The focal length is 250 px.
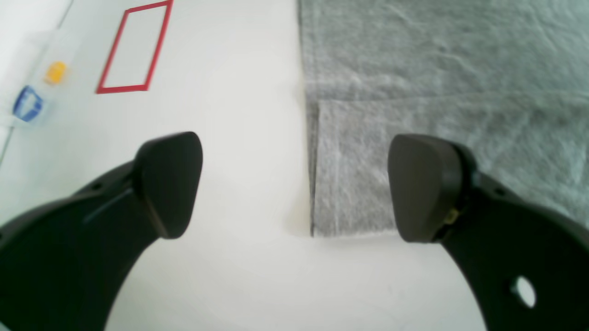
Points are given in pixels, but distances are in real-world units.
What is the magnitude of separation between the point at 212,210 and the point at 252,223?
0.046 metres

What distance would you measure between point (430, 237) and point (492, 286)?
0.019m

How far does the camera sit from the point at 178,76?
323 mm

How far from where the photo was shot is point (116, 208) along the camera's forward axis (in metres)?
0.063

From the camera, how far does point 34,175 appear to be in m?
0.314

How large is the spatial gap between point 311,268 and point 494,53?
0.269 metres

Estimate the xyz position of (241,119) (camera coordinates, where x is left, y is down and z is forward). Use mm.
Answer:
(64, -54, 277)

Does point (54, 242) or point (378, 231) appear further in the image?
point (378, 231)

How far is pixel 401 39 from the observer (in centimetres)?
26.9

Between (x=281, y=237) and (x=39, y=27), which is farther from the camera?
(x=39, y=27)

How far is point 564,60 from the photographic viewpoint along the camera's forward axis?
0.222m

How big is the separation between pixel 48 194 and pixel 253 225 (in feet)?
0.875

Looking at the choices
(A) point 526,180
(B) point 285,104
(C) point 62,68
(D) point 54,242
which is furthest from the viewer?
(C) point 62,68

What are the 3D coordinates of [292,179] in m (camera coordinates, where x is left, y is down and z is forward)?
(0.006, 0.010, 0.240)

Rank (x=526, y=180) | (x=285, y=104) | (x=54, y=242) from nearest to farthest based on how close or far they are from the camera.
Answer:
(x=54, y=242) < (x=526, y=180) < (x=285, y=104)

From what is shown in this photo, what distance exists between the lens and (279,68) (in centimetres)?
29.0

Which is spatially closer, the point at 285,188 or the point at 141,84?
the point at 285,188

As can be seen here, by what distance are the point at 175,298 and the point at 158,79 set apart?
0.883 ft

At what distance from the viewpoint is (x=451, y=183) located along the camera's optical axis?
0.216ft

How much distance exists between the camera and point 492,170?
0.670 ft

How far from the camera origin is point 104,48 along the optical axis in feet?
1.229

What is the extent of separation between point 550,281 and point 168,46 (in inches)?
16.77

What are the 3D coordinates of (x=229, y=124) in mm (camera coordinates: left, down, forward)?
(77, -48, 278)
